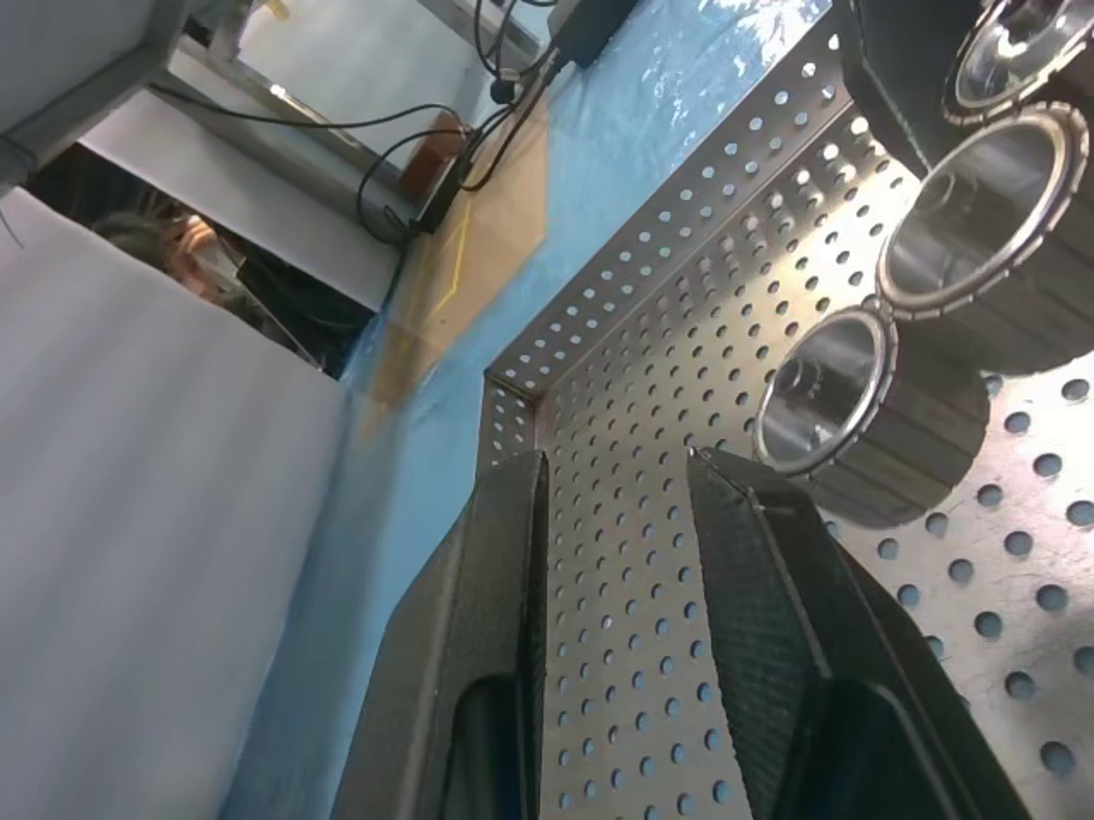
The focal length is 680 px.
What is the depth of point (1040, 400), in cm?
17.0
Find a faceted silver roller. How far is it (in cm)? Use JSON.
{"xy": [1028, 52], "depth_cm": 10.3}
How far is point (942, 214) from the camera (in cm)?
10.8
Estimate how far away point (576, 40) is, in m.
0.686
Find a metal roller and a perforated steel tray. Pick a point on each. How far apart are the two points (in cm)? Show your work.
Metal roller: at (872, 419), depth ≈ 10.3 cm
Perforated steel tray: at (652, 357), depth ≈ 33.3 cm
Gap in the image plane ≈ 3.0 cm
Depth gap = 33.3 − 10.3 = 23.0 cm
Straight-line distance = √(gap in the image plane² + depth gap²) = √(3.0² + 23.0²) = 23.2 cm
